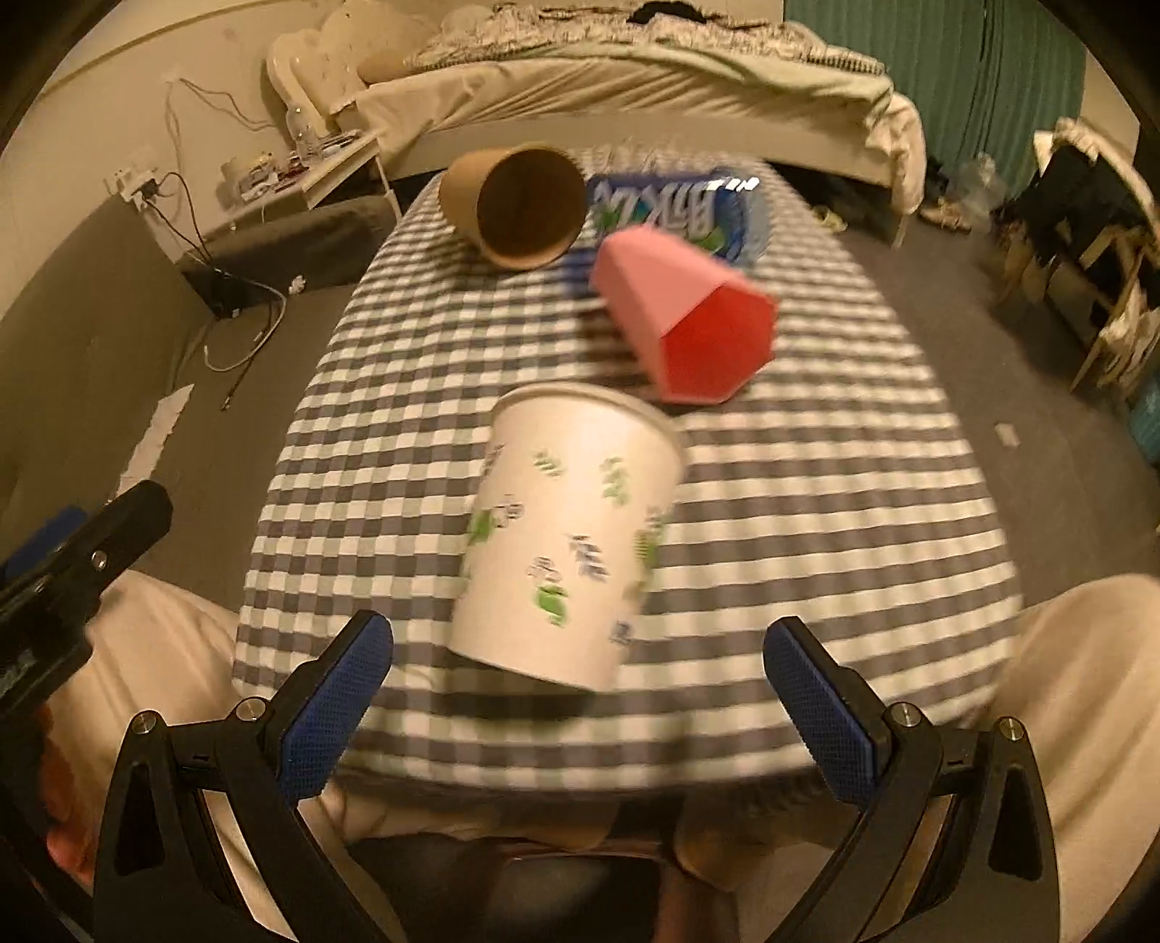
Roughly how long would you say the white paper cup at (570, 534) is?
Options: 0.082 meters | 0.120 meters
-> 0.082 meters
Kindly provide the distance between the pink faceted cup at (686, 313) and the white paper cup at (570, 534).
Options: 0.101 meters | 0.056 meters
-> 0.101 meters
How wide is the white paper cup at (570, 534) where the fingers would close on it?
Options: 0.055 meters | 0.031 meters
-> 0.055 meters
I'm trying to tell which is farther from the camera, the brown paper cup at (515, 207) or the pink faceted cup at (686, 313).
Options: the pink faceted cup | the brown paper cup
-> the brown paper cup
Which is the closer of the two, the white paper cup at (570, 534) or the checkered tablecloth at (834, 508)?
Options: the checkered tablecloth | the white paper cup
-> the white paper cup
